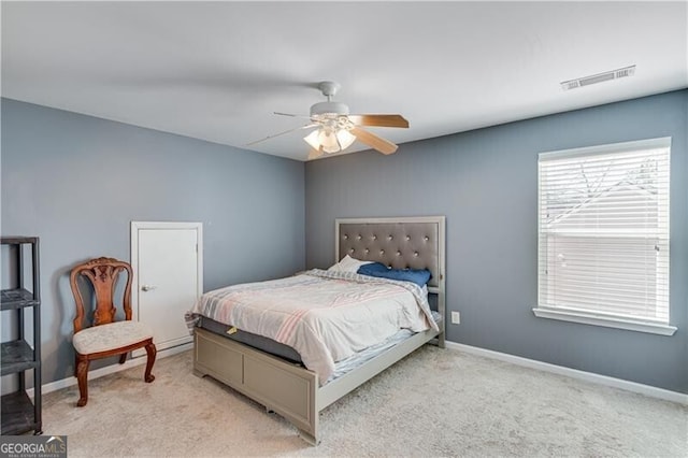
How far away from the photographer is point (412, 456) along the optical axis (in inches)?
76.9

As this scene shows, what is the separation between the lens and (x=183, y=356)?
3523 millimetres

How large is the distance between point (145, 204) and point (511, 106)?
357 centimetres

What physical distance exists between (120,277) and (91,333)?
65 cm

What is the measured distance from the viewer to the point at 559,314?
9.89ft

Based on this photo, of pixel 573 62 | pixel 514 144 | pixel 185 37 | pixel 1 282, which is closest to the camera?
pixel 185 37

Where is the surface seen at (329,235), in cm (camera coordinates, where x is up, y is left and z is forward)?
(-10, 21, 487)

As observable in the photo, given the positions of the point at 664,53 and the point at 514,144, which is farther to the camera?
the point at 514,144

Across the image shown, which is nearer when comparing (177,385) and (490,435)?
(490,435)

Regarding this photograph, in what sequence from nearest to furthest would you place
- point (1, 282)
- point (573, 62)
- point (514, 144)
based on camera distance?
point (573, 62) → point (1, 282) → point (514, 144)

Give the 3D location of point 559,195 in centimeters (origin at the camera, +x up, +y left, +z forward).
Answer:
(31, -199, 306)

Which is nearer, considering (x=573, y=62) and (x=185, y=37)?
(x=185, y=37)

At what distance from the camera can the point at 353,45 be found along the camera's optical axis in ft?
6.16

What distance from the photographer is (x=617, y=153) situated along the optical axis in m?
2.77

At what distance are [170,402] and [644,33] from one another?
12.7 feet

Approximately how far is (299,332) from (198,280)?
211 cm

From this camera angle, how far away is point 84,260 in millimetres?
2951

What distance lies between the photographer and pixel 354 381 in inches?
95.7

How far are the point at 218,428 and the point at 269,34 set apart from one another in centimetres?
246

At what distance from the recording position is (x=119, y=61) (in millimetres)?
2041

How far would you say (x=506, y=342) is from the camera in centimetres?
334

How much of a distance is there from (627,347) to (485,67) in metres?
2.54

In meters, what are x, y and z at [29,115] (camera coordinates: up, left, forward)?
(0.91, 2.53, 2.67)
